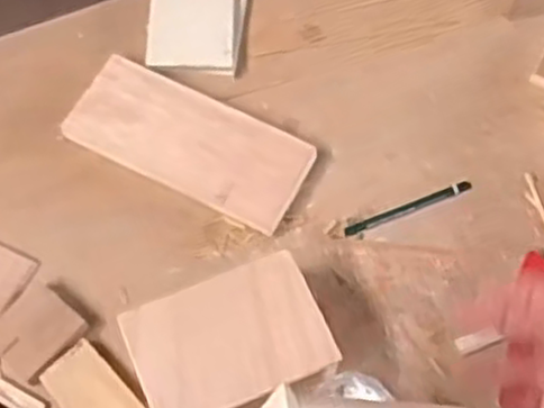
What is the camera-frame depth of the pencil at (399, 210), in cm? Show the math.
Edges: (341, 233), (472, 185)
True span parallel to the image plane ≈ 11.5 cm
Apparent span = √((472 − 341)² + (233 − 185)²) = 140 px
Focal length ≈ 830 px
Distance = focal length × true span / apparent span = 830 × 11.5 / 140 = 68.2 cm
